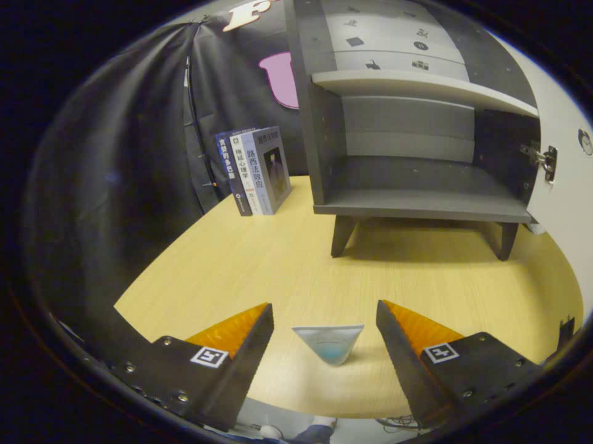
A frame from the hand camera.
Which of the table seen at (246, 265) and the surface at (194, 322) is the camera farther from? Answer in JSON.
Answer: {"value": "table seen at (246, 265)"}
From this vantage point, how far off is the surface at (172, 150)? I need it in centimeters. Answer in JSON.
Answer: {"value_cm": 66.6}
Camera-wise, the surface at (277, 238) or the surface at (317, 378), which is closer? Answer in JSON.
Answer: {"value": "surface at (317, 378)"}
How far back from the lens is the surface at (456, 188)? I need it in centimeters. Answer in JSON.
Answer: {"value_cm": 24.5}
Can you tell how far the surface at (327, 254) is from the camera? I need it in centimeters. Answer in JSON.
Answer: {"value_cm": 35.7}
What's the camera depth reading for the surface at (298, 259)? I need it in centimeters. Answer in JSON.
Answer: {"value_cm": 36.0}
If you measured straight from the surface at (277, 238) to the table seen at (246, 265) with a ruler, what would you get? I need it in centimeters. Answer in JSON.
Answer: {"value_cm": 9.8}
